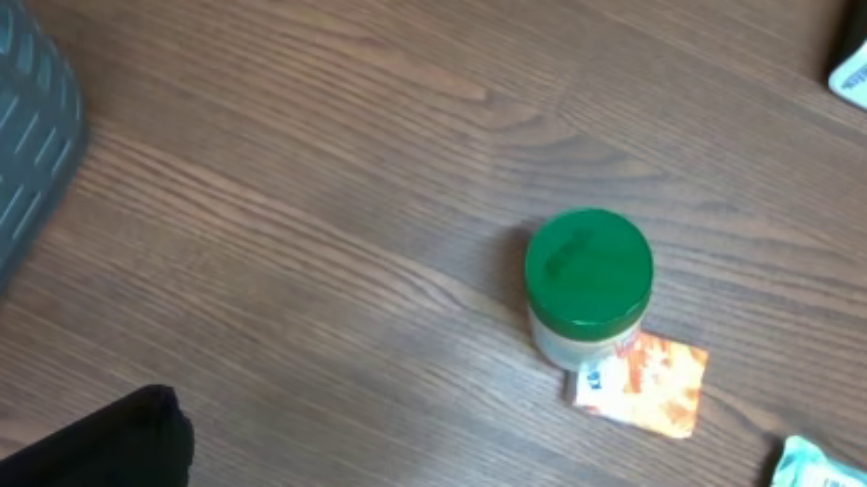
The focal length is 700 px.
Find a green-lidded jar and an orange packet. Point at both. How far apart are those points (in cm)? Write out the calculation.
Green-lidded jar: pixel (590, 255), depth ≈ 35.5 cm
Orange packet: pixel (637, 389), depth ≈ 40.4 cm
Gap across the image ≈ 9.0 cm
Depth gap = 40.4 − 35.5 = 4.9 cm
Straight-line distance = √(gap across the image² + depth gap²) = √(9.0² + 4.9²) = 10.2 cm
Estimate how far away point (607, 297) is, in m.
0.35
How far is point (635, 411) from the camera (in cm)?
40.2
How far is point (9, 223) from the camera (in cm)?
34.2
